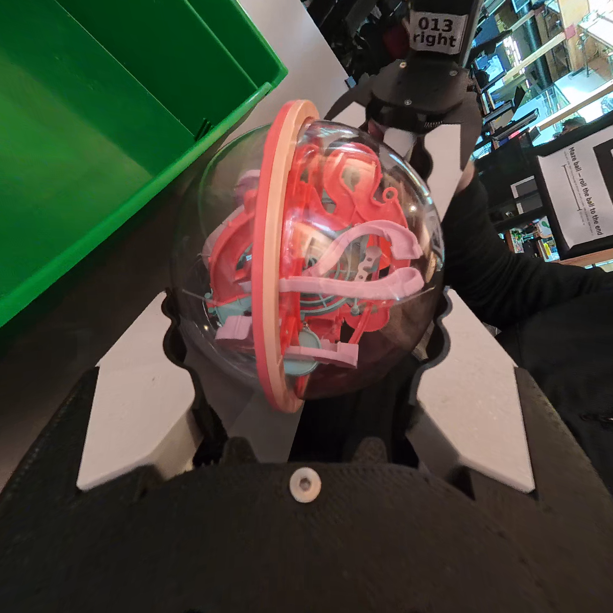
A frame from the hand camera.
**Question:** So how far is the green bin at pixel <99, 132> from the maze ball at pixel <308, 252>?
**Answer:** About 8.2 inches.

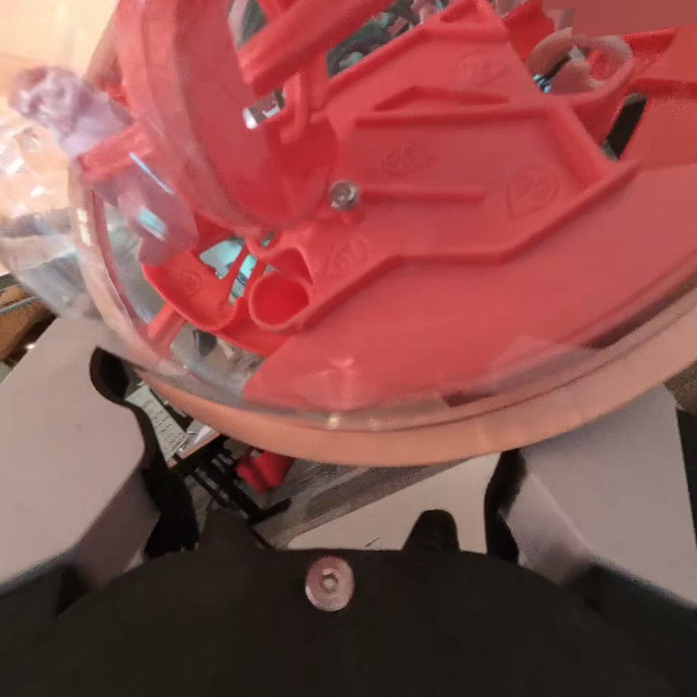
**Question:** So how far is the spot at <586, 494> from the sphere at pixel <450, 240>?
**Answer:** About 1.8 inches.

